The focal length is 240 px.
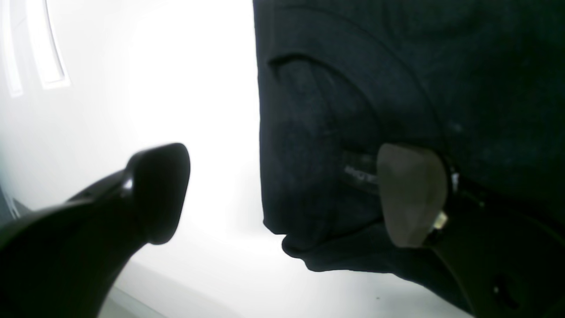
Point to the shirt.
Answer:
(397, 79)

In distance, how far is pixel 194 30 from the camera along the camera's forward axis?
0.18 meters

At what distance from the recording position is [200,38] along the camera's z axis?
0.588 feet

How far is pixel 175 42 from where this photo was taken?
192 millimetres
